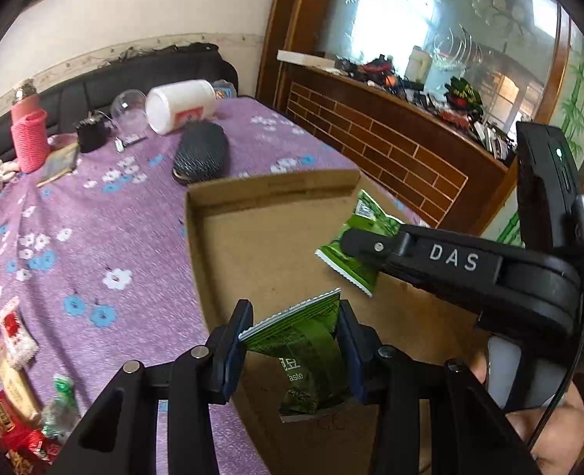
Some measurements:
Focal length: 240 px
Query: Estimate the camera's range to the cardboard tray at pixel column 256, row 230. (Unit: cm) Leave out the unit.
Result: 22.6
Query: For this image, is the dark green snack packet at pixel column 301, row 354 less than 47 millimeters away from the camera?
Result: No
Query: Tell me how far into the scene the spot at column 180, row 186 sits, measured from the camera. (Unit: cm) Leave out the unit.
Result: 25.3
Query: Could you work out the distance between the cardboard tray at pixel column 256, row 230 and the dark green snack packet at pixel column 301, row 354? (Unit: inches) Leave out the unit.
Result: 5.8
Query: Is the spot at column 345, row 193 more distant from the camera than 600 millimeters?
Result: No
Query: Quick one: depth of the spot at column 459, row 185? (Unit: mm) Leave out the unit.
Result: 644
